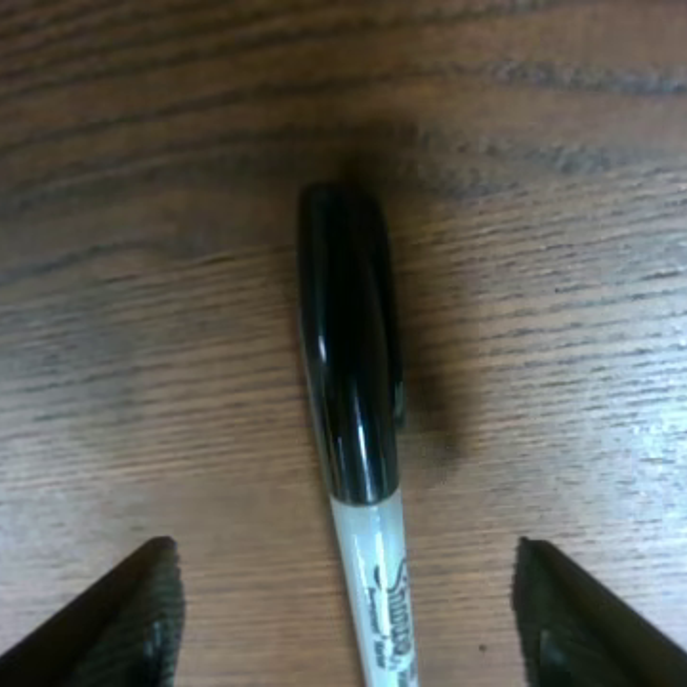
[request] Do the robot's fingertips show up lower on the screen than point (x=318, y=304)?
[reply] Yes.
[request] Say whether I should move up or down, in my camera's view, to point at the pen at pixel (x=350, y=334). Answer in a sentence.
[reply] For the fingers to point right at the pen, the wrist-cam view says move up.
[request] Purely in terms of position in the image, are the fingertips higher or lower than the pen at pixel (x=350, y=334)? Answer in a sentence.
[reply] The fingertips are lower in the image.
